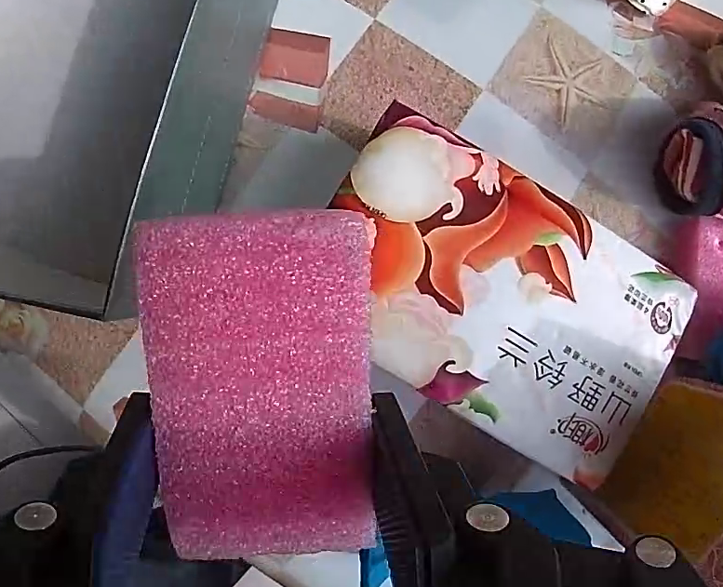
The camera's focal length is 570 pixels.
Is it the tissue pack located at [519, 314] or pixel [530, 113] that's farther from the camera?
Pixel [530, 113]
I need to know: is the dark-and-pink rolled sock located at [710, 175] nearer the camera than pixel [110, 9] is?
Yes
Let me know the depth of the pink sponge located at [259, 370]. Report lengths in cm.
About 10.5 centimetres
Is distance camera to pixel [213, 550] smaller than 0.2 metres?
Yes
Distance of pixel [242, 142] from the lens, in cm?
About 27.6 centimetres
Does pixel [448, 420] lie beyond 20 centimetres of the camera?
Yes
